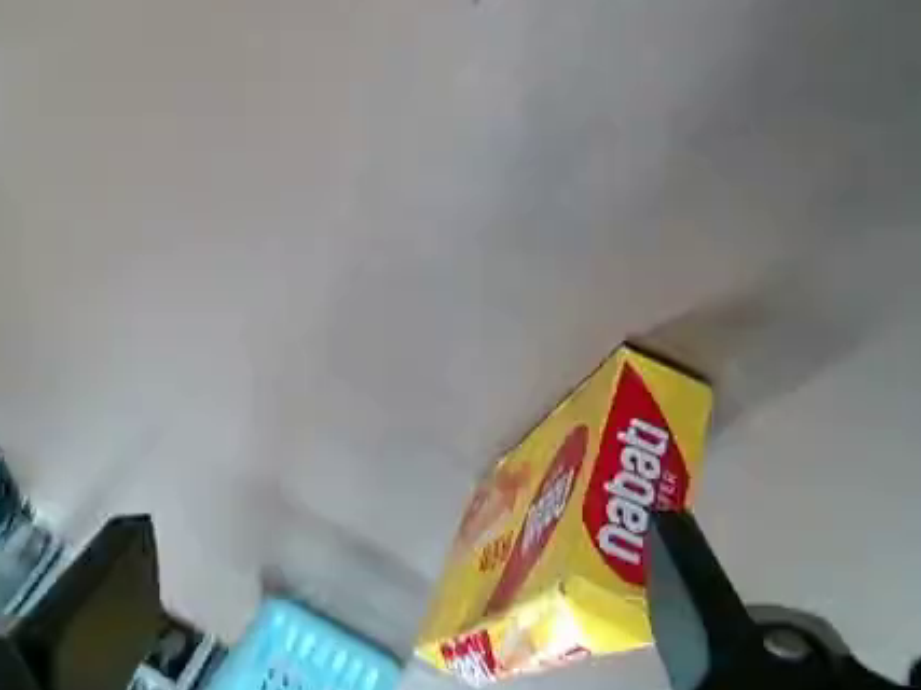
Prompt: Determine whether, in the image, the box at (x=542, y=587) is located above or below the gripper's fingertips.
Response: below

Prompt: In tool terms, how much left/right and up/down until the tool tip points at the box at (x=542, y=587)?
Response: 3.6 centimeters to the right, 7.3 centimeters down

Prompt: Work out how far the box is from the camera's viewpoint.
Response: approximately 26.5 centimeters

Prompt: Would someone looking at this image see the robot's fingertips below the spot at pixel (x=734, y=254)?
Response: yes

